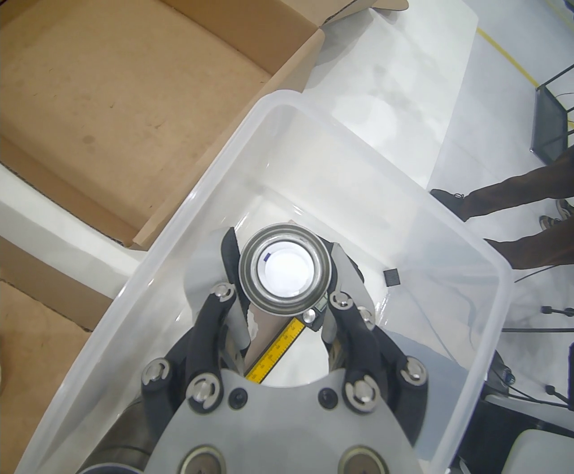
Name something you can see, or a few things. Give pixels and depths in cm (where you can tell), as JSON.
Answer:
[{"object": "yellow ruler", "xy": [276, 347], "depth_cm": 18.0}, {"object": "spray can", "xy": [285, 273], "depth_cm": 9.7}, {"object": "clear bin", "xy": [288, 100]}]

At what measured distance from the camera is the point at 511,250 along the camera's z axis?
30.09 inches

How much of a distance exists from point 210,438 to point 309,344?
15.7 cm

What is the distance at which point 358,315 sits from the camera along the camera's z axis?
0.085 m

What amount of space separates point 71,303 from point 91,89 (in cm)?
18.8

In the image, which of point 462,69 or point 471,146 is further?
point 471,146

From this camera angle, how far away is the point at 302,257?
9.7cm

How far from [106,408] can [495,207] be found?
1366 mm

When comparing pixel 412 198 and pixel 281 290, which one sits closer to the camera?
pixel 281 290

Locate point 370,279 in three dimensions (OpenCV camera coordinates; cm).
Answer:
(9.0, 3.4, 21.9)

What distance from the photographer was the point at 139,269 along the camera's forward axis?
0.094m

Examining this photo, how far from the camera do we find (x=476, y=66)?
1351 mm

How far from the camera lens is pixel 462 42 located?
1.010ft

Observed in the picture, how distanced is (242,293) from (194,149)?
15.5 cm

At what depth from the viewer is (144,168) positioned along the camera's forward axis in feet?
0.592

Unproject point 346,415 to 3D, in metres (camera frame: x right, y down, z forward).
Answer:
(0.017, 0.044, 0.055)

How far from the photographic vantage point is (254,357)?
0.601 feet

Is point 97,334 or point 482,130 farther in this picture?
point 482,130
